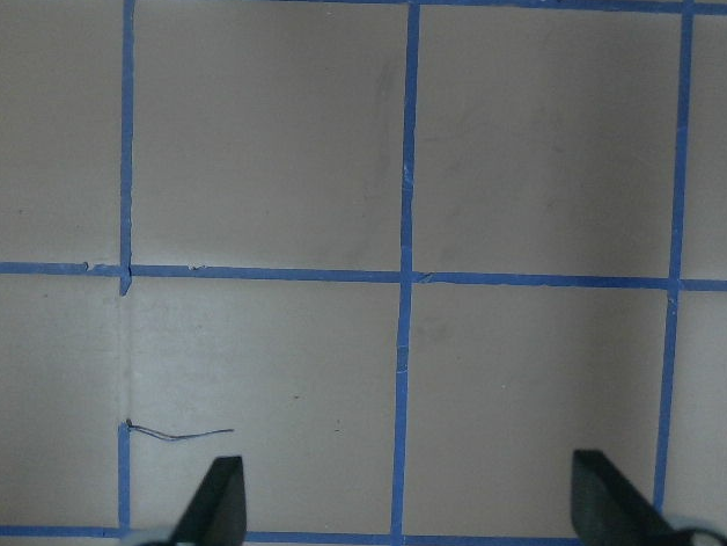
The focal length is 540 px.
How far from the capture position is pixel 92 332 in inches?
18.78

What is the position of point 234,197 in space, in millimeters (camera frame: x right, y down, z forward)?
(-113, -66, 470)

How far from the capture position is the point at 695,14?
463mm

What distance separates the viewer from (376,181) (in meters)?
0.470

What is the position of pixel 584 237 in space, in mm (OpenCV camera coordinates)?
(195, -32, 475)

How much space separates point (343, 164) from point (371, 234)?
0.217 ft

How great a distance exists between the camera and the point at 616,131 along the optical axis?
469 mm

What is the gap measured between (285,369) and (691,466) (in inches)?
14.97

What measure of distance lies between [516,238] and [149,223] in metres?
0.322

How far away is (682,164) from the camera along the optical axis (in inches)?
18.56

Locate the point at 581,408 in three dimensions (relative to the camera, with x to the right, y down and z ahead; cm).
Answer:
(19.6, 12.2, 48.5)

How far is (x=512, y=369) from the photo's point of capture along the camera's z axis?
18.97 inches

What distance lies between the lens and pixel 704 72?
467 millimetres

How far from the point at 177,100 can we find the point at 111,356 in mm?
232

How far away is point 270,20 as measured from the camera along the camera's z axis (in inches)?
18.14

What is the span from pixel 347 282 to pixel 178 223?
156mm

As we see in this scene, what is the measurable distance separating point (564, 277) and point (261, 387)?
287mm

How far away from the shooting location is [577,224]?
0.474 metres
